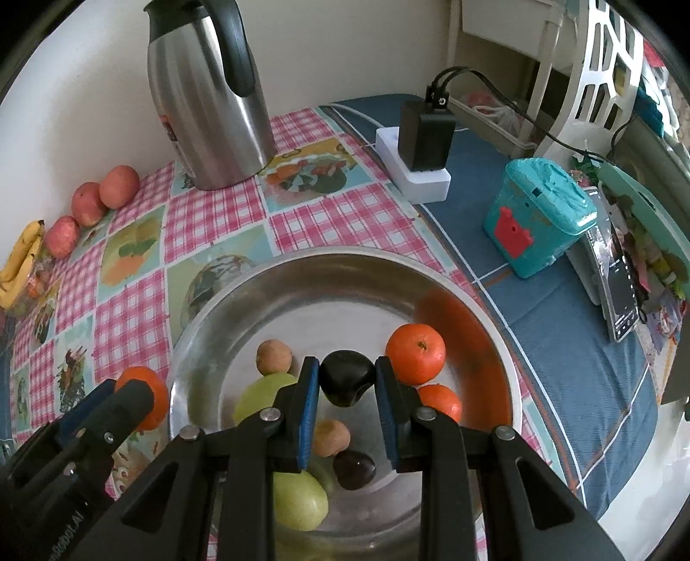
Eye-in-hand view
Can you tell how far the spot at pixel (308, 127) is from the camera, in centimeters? 33.5cm.
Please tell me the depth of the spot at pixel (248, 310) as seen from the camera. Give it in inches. 7.4in.
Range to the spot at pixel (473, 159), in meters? 0.288m.
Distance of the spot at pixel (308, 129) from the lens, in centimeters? 33.3cm.
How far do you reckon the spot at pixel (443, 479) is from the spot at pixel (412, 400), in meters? 0.040m.
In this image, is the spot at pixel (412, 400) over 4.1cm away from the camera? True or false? True.
